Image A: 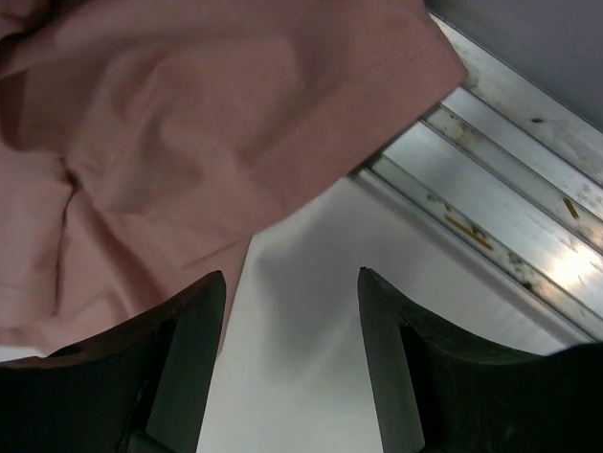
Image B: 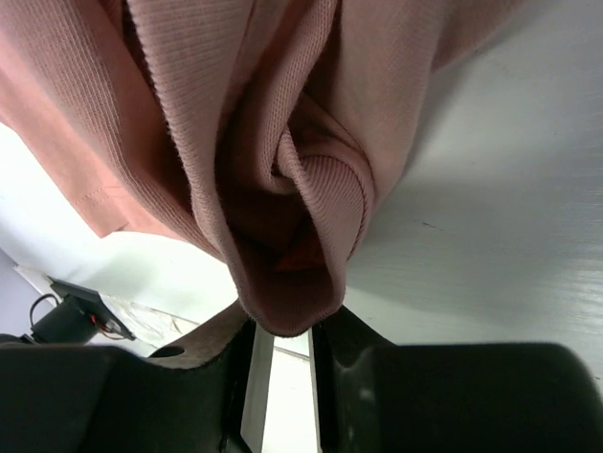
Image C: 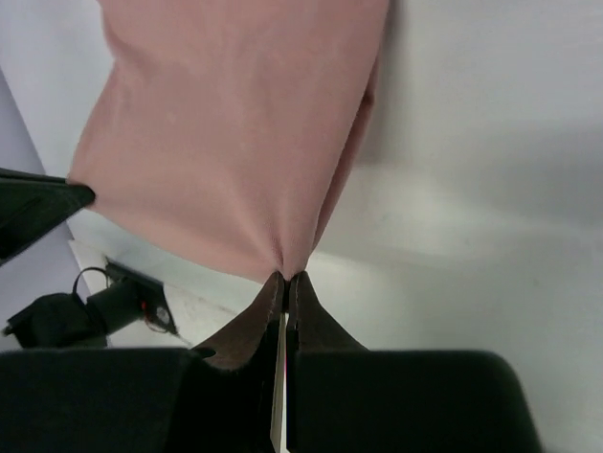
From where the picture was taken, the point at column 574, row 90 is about 5 inches away.
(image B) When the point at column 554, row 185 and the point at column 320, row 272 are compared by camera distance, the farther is the point at column 320, row 272.
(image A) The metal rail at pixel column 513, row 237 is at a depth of 6 inches.
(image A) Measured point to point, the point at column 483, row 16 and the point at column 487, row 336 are 5 inches apart.
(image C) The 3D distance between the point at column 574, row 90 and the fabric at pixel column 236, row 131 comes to 7 inches.
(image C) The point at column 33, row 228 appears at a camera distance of 12 inches.
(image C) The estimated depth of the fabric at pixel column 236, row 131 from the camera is 9 inches.
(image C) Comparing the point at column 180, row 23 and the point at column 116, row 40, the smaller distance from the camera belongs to the point at column 180, row 23.
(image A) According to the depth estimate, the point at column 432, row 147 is 6 inches from the camera.
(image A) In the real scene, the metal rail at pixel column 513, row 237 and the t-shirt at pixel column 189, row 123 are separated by 6 inches, point to point.
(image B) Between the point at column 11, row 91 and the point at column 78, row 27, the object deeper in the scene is the point at column 11, row 91.
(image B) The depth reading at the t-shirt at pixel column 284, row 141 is 3 inches.
